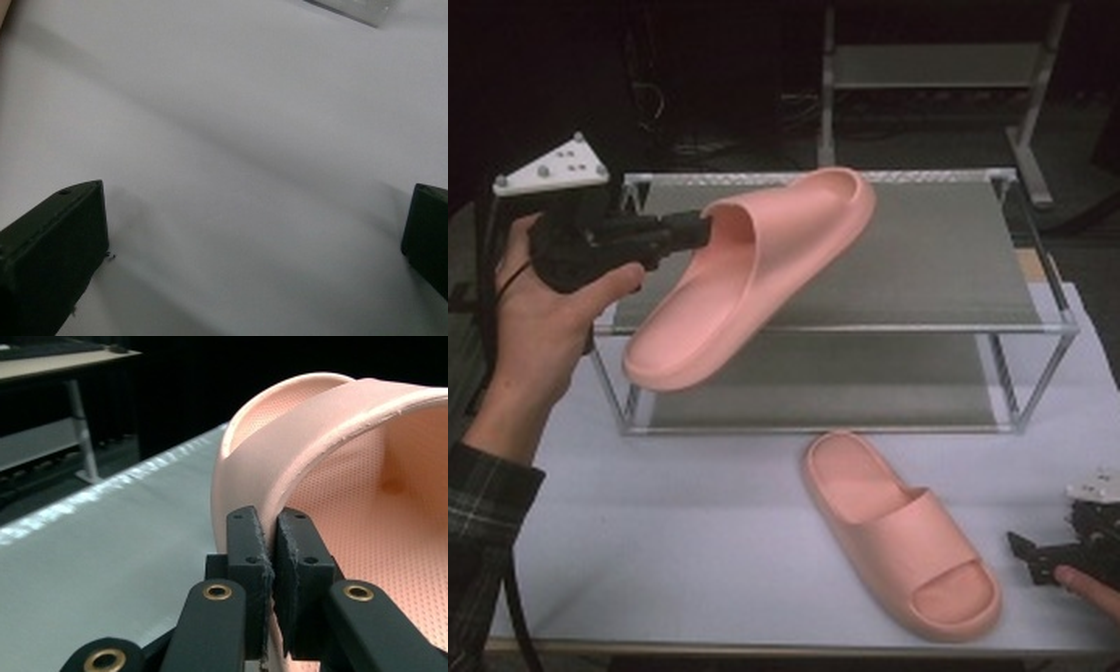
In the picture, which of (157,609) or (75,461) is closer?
(157,609)

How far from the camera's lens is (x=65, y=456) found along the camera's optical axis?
2.40 meters

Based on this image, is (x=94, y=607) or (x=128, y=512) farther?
(x=128, y=512)

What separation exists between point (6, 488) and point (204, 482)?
2.09 m

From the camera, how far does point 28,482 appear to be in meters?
2.13

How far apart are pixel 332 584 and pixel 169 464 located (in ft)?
1.21

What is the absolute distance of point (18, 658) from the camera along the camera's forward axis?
217mm

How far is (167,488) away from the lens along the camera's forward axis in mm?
379

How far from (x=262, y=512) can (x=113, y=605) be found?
188 mm

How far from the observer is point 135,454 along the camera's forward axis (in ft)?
7.89

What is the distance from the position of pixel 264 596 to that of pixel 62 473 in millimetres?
2388

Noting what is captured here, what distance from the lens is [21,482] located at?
2.13 meters

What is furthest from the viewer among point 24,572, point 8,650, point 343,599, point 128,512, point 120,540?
point 128,512

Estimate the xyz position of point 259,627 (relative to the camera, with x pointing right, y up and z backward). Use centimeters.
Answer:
(0.8, -2.8, -7.8)

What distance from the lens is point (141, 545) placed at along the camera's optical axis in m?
0.30

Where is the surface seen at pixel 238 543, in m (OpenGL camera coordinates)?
(0.004, -0.010, -0.086)

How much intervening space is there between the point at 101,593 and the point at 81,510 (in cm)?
10.9

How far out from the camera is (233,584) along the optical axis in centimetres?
7.2

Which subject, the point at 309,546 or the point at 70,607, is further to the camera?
the point at 70,607

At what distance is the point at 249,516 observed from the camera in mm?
102

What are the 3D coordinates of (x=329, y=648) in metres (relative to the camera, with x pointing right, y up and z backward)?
(0.022, -0.030, -0.071)

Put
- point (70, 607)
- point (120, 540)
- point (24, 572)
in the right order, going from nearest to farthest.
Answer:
point (70, 607) → point (24, 572) → point (120, 540)

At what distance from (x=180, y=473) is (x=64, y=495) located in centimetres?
185.7
